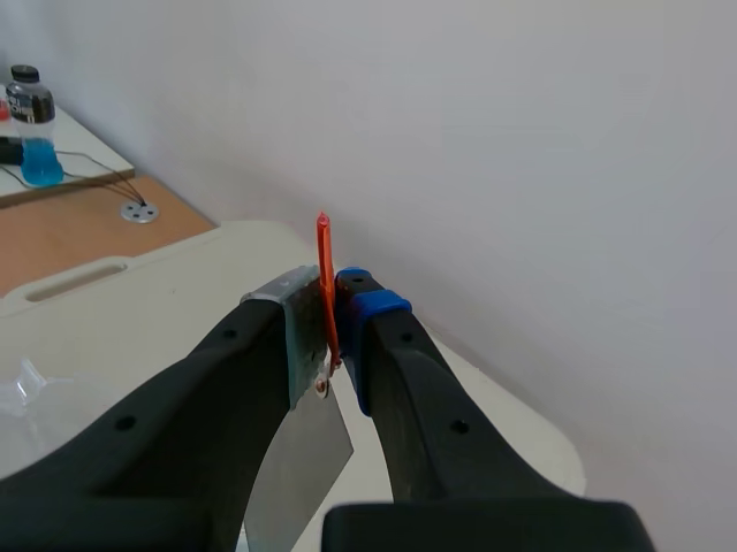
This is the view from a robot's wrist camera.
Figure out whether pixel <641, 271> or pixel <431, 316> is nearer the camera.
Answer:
pixel <641, 271>
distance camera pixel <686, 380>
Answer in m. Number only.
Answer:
0.55
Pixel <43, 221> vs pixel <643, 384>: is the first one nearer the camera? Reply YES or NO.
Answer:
NO
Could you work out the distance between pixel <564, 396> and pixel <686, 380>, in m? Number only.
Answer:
0.16
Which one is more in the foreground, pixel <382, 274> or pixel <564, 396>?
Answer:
pixel <564, 396>
